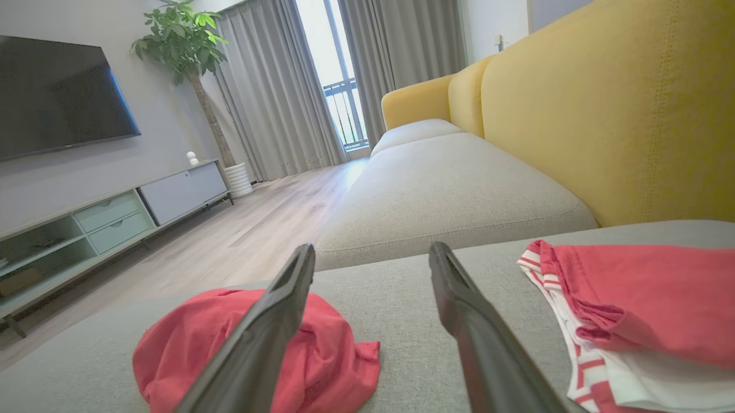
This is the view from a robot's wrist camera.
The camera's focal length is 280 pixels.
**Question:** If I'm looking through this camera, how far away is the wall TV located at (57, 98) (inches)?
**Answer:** approximately 70.6 inches

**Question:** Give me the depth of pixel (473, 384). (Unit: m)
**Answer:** approximately 0.068 metres

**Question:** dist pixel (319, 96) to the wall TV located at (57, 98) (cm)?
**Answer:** approximately 231.9 centimetres

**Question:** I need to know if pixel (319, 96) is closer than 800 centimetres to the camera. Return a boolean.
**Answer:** true

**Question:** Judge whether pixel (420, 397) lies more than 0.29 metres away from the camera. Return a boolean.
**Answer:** false

